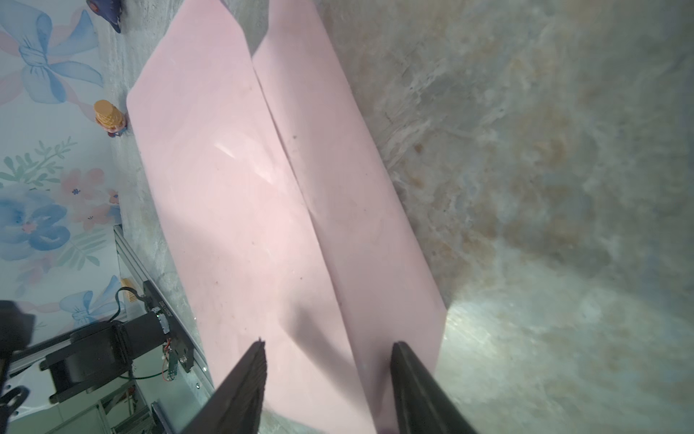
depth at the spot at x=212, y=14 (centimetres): 10.4
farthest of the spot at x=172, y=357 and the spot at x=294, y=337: spot at x=172, y=357
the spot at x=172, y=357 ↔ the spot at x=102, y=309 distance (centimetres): 37.3
